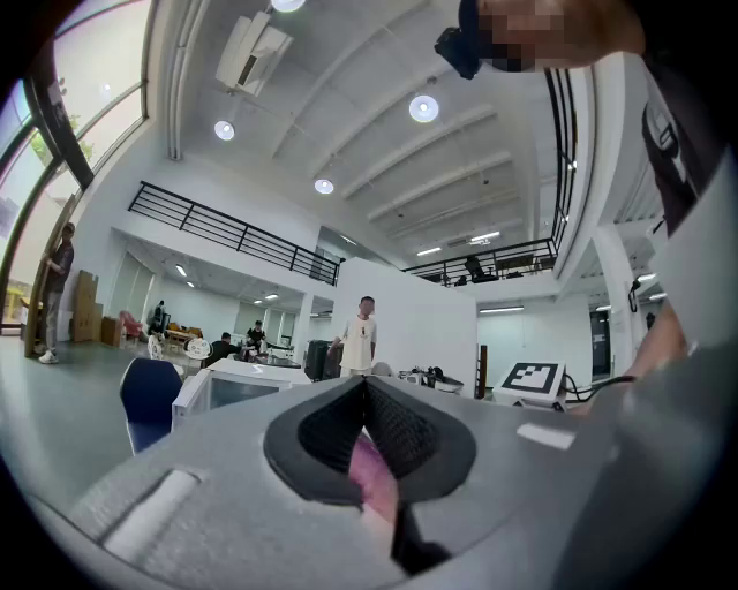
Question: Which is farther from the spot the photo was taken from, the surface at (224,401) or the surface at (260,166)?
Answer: The surface at (260,166)

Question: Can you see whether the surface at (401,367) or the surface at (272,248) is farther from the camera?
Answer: The surface at (272,248)

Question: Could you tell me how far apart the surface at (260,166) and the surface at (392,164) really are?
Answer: 12.8 feet

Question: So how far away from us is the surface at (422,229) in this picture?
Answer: 21.3 feet

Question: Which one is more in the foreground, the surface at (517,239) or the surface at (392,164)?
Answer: The surface at (392,164)

